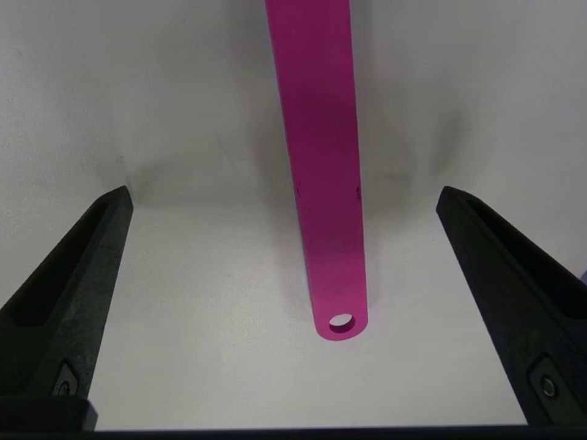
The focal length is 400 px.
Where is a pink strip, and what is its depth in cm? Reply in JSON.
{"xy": [326, 183], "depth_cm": 11.6}
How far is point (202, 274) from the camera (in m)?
0.14
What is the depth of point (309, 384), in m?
0.18
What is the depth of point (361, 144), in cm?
12.2
